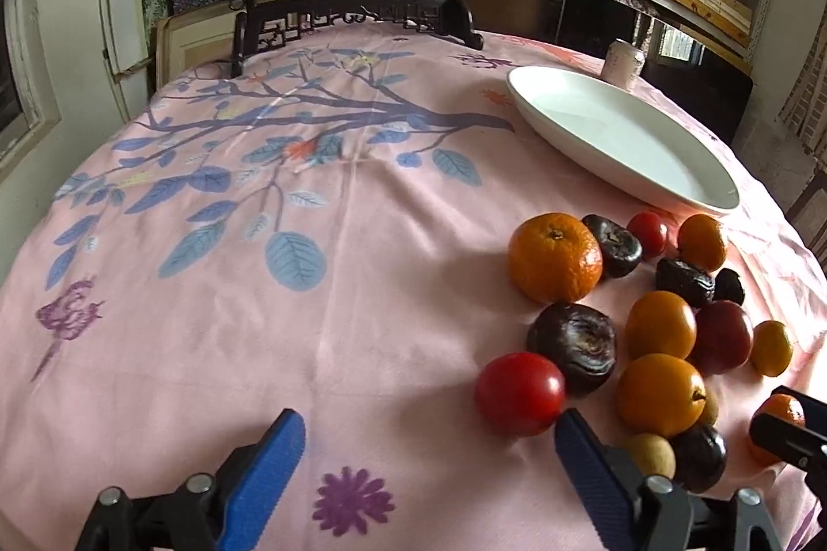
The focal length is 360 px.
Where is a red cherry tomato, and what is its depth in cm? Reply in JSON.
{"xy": [519, 392], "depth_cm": 11.1}
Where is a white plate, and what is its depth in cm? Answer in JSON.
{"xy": [612, 133], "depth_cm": 29.2}
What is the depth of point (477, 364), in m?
0.141
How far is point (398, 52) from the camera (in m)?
0.374
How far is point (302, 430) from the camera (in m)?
0.109
